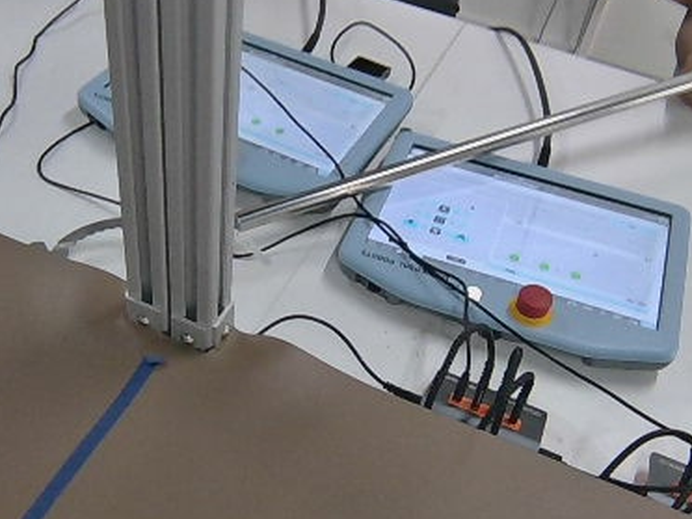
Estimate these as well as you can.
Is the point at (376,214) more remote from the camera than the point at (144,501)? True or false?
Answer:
True
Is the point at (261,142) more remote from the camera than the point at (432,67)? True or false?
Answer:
False
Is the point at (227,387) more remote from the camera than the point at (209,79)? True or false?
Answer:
True
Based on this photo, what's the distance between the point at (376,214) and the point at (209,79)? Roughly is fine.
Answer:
Taking depth into account, the point at (376,214) and the point at (209,79) are 0.40 metres apart.
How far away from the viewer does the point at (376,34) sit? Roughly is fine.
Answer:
In this image, the depth of the point at (376,34) is roughly 1.10 metres.
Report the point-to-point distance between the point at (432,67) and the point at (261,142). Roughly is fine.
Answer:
The distance from the point at (432,67) to the point at (261,142) is 0.29 metres.
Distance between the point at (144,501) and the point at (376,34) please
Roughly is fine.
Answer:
Straight-line distance, the point at (144,501) to the point at (376,34): 0.76 metres.
